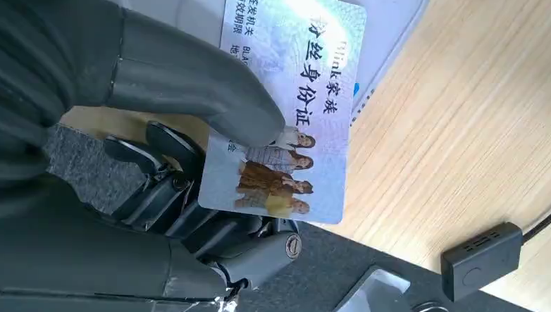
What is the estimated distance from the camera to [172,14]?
154mm

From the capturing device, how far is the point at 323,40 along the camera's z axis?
0.147m

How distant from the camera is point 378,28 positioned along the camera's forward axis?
0.185m

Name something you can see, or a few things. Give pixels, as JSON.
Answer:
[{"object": "card", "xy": [291, 115]}]

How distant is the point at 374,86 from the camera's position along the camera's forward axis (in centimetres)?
20.4
